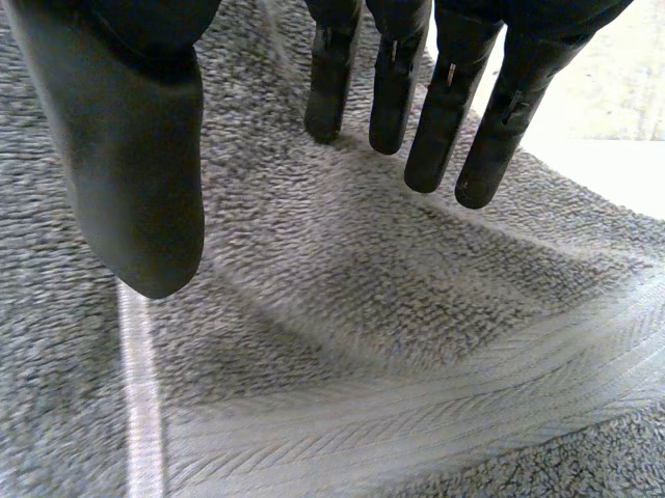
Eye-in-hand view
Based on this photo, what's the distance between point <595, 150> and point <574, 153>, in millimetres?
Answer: around 27 millimeters
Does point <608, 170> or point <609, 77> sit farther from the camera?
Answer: point <609, 77>
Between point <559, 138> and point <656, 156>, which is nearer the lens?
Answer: point <656, 156>
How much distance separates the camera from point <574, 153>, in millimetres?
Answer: around 544 millimeters
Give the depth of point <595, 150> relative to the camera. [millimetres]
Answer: around 540 millimeters
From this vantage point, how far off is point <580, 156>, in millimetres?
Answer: around 528 millimeters
